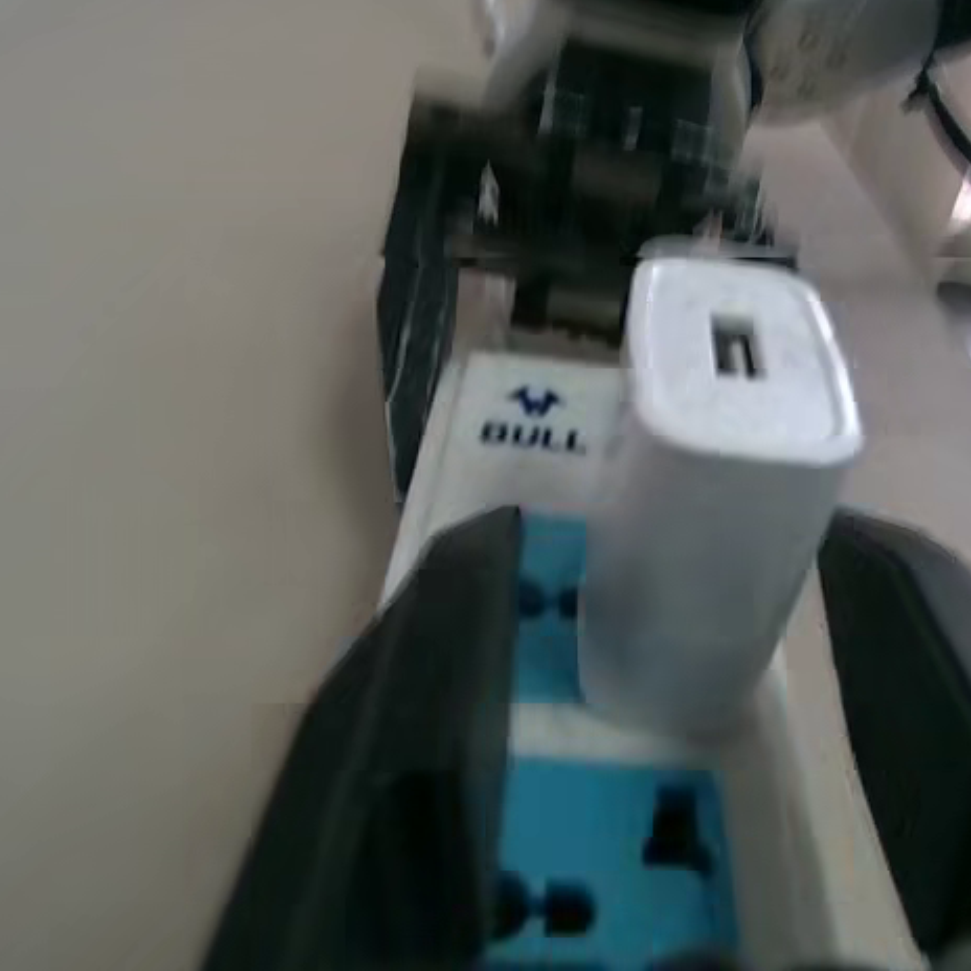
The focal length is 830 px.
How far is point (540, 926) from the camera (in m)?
0.087
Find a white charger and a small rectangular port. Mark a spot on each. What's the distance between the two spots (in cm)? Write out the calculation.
White charger: at (737, 438), depth ≈ 7.9 cm
Small rectangular port: at (733, 333), depth ≈ 9.3 cm
Difference in the image plane ≈ 1.3 cm
Depth difference = 9.3 − 7.9 = 1.4 cm
Straight-line distance = √(difference in the image plane² + depth difference²) = √(1.3² + 1.4²) = 1.9 cm
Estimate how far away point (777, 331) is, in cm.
9.1
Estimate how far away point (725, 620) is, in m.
0.092
